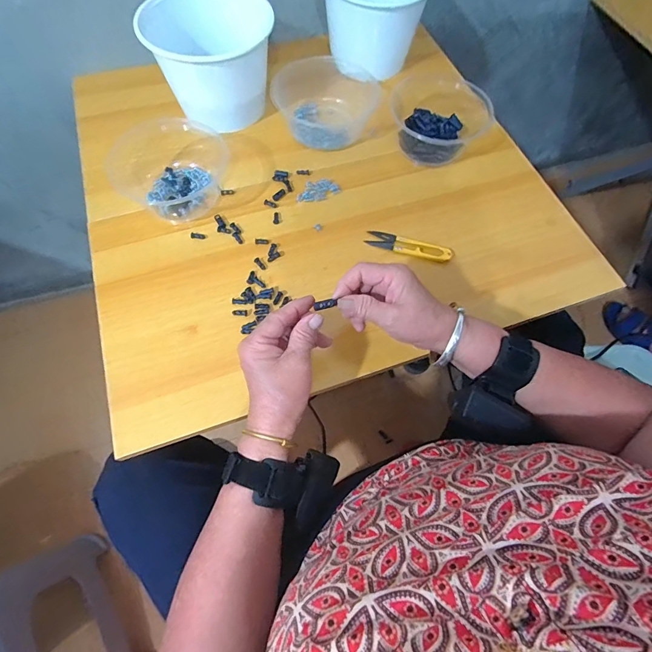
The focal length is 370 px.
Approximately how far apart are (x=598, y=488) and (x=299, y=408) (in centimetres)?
20.0

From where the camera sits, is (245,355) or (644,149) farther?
(644,149)

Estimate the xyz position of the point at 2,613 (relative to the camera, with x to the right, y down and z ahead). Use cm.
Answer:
(-40.4, 36.0, 46.5)

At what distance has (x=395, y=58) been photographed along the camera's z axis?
0.548 metres

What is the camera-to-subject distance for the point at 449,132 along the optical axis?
505mm

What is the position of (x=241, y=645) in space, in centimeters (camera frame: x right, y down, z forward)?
(-5.7, 21.4, 24.9)

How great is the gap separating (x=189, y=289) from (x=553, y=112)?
3.082ft

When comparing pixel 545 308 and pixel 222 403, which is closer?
pixel 222 403

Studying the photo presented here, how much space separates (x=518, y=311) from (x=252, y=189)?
0.353 meters

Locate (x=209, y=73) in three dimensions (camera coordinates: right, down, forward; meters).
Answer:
(-0.139, -0.301, 0.443)

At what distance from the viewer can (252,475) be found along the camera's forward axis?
0.947 ft

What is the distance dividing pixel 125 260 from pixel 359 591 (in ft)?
1.327

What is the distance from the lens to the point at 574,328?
1.584ft

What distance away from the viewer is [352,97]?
0.516m

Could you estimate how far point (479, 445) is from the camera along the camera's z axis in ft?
1.098

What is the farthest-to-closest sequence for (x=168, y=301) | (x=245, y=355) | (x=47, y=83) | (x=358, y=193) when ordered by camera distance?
(x=47, y=83) → (x=358, y=193) → (x=168, y=301) → (x=245, y=355)

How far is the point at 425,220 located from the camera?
1.540 feet

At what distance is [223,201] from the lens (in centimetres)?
46.6

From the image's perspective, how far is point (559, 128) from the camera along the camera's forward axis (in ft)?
2.985

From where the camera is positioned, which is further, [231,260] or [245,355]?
[231,260]

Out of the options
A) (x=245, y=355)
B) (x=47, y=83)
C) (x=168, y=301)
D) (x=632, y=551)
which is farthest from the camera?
(x=47, y=83)

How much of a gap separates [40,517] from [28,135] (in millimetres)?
698

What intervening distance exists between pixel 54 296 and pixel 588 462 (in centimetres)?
109.3
